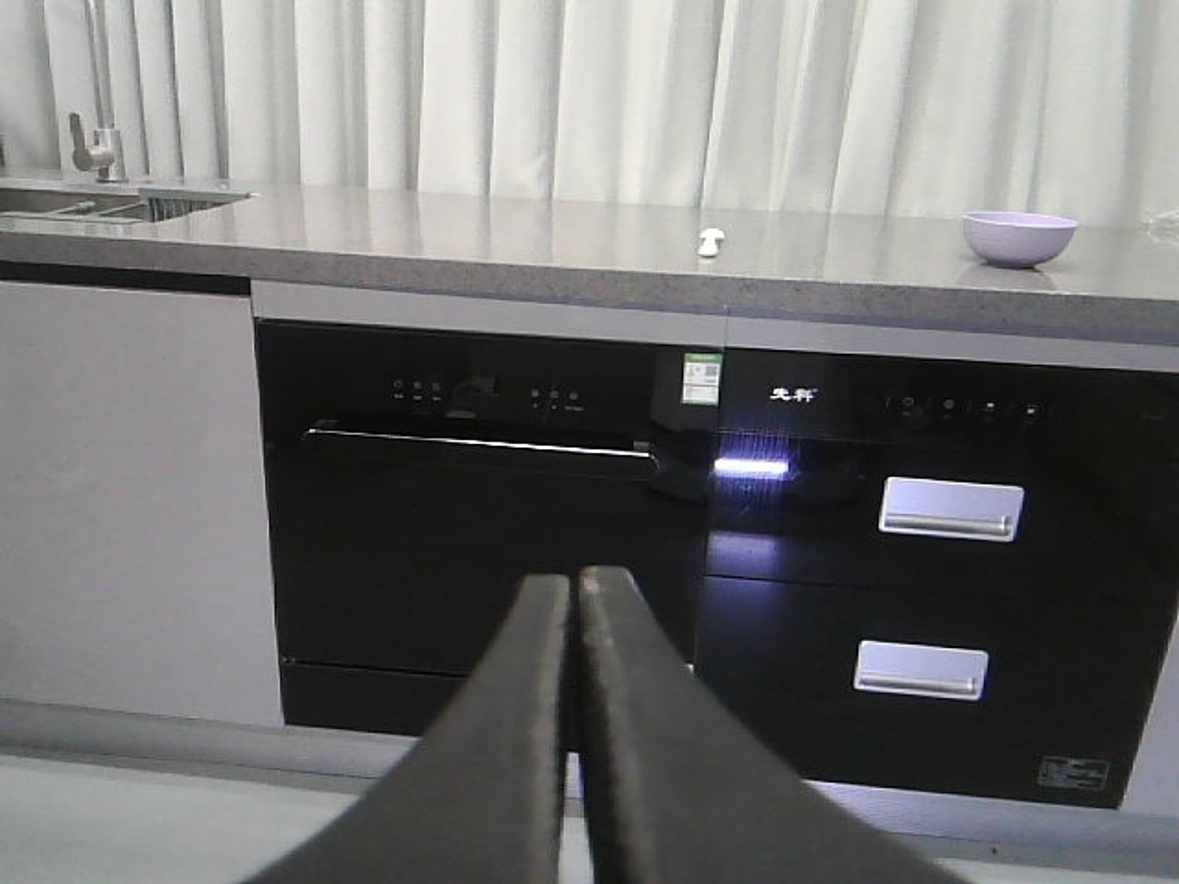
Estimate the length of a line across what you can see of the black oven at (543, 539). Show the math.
True size ≈ 57.1 cm
Edge pixels: (272, 523), (704, 550)
Apparent size = sqrt((704 - 272)^2 + (550 - 523)^2) = 433 px
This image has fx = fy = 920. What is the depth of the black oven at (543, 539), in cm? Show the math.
Distance from the camera = focal length * true size / apparent size = 920 * 57.1 / 433 = 121.3 cm
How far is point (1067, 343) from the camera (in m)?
1.051
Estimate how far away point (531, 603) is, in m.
0.109
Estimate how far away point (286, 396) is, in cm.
116.9
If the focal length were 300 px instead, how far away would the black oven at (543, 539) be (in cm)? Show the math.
Distance from the camera = focal length * true size / apparent size = 300 * 57.1 / 433 = 39.6 cm
